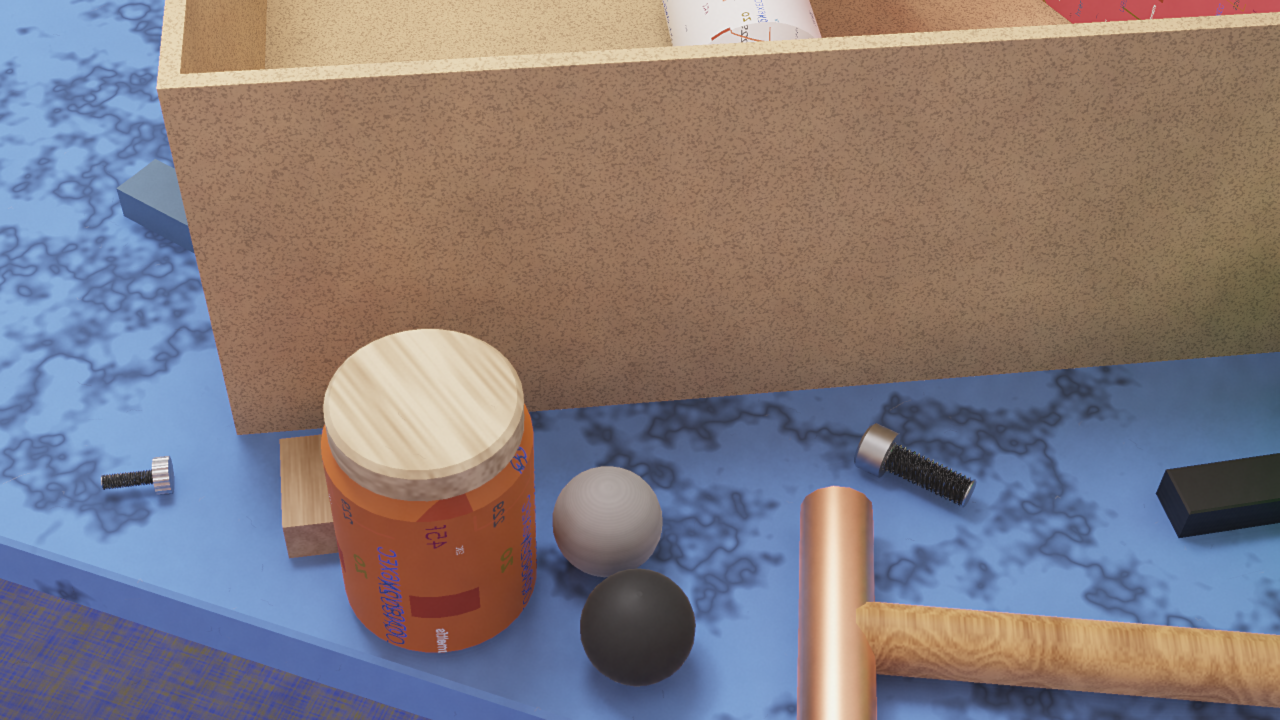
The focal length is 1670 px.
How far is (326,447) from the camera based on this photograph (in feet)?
1.774

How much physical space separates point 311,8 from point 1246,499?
1.634 ft

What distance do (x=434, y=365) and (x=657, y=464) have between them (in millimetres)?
134

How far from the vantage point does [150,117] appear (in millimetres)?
777

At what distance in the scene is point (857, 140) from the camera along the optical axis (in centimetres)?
57.9

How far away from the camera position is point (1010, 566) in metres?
0.619

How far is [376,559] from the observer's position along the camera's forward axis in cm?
54.5

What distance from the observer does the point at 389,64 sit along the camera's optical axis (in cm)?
53.6

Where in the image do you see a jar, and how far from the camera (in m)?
(431, 488), 0.516 m

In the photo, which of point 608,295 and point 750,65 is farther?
point 608,295

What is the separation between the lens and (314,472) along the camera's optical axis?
615mm

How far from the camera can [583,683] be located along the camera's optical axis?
0.580 m

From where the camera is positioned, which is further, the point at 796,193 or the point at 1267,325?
the point at 1267,325

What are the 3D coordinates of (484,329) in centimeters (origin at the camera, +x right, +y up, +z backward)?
(-5.8, 1.1, -62.5)

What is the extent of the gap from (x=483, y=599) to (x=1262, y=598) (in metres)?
0.286

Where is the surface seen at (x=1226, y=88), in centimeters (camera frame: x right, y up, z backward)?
(20.5, 9.5, -58.4)

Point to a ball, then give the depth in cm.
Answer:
[637, 627], 55.3 cm

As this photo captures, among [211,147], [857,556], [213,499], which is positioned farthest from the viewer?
[213,499]

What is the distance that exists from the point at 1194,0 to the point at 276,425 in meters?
0.454
